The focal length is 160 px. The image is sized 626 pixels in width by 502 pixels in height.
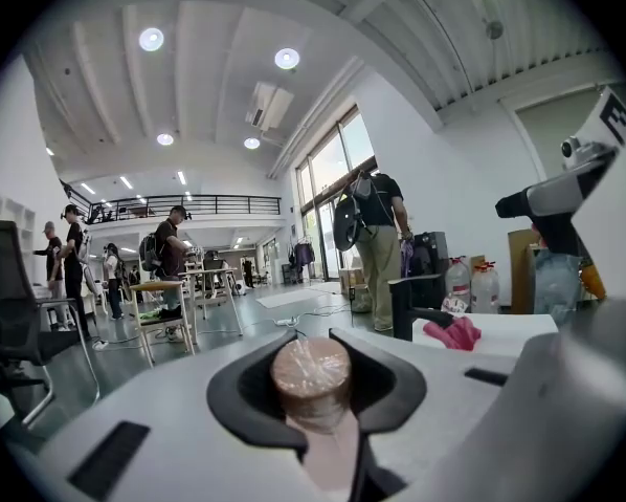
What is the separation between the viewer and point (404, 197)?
241.0 cm

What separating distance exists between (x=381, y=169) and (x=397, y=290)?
3.136m

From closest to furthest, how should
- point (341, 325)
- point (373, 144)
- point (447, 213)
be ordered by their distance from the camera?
point (341, 325) < point (447, 213) < point (373, 144)

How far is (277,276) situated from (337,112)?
6.225 metres

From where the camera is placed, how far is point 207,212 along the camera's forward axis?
17.066 feet

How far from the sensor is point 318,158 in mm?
4979

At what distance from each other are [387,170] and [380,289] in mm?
2371

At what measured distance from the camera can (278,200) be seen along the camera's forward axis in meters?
6.855

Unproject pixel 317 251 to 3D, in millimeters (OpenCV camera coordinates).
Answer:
(164, -2, 5480)

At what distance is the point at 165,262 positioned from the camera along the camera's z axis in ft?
4.598

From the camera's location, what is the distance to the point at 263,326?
1.836 m

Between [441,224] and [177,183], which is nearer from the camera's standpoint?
[441,224]

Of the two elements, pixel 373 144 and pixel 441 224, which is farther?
pixel 373 144

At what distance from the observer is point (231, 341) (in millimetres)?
1445

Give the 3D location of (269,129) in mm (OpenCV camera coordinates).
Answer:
(-1554, -4379, 4761)

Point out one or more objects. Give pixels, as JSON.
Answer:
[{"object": "cap", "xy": [310, 374]}]

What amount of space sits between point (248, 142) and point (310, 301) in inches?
210.11

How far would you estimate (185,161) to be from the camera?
178.47 inches
